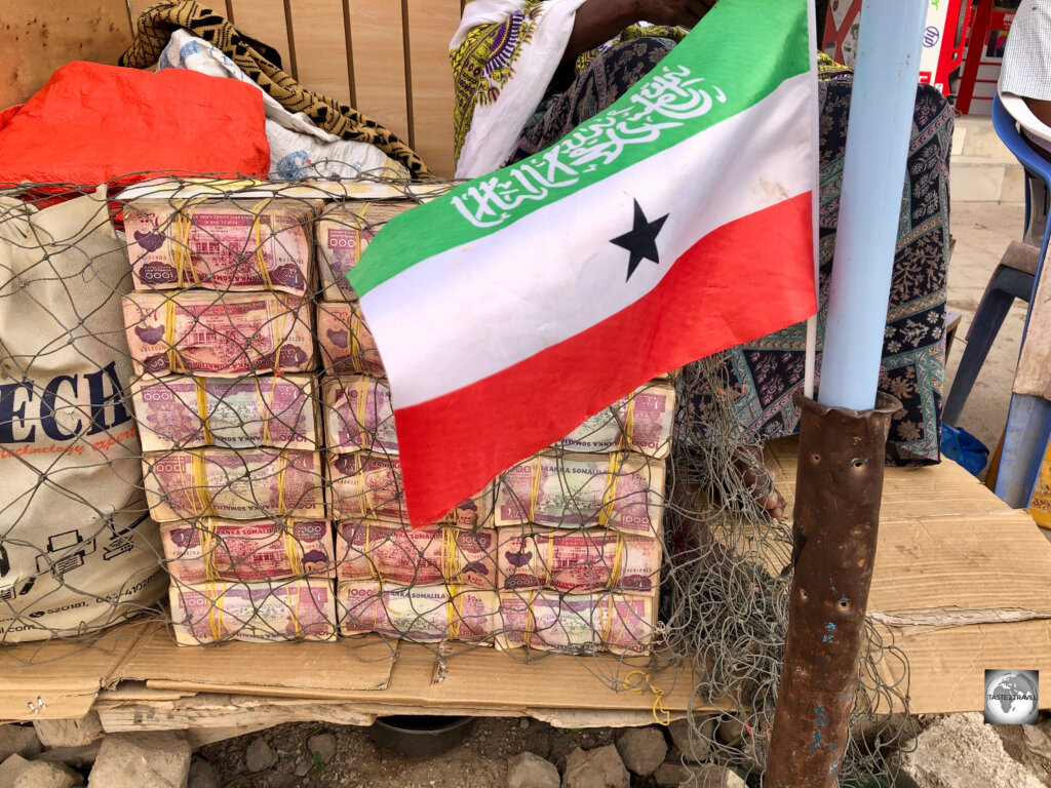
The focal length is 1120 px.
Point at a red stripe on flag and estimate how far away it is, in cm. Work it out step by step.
Position in the image: (613, 356)
Edge pixels: (404, 479), (812, 236)
Span in pixels = √((812 − 404)² + (479 − 236)²) = 475 px
Real span ≈ 32.0 cm
Depth = focal length × real span ÷ span in pixels = 1120 × 32.0 ÷ 475 = 75.5 cm
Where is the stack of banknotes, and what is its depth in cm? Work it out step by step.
Position in the image: (231, 415)
Edge pixels: (209, 198), (257, 639)
Span in pixels = √((257 − 209)² + (639 − 198)²) = 444 px
Real span ≈ 42.6 cm
Depth = focal length × real span ÷ span in pixels = 1120 × 42.6 ÷ 444 = 107.5 cm
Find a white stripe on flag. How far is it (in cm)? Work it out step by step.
Position in the image: (579, 251)
Edge pixels: (384, 364), (813, 116)
Span in pixels = √((813 − 384)² + (364 − 116)²) = 496 px
Real span ≈ 32.0 cm
Depth = focal length × real span ÷ span in pixels = 1120 × 32.0 ÷ 496 = 72.3 cm
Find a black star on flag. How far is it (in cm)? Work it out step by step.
Position in the image: (641, 239)
Edge pixels: (626, 280), (641, 206)
Span in pixels = √((641 − 626)² + (280 − 206)²) = 76 px
Real span ≈ 5.0 cm
Depth = focal length × real span ÷ span in pixels = 1120 × 5.0 ÷ 76 = 73.7 cm
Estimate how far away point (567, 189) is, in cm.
73.1
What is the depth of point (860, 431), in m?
0.775
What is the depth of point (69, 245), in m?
1.074
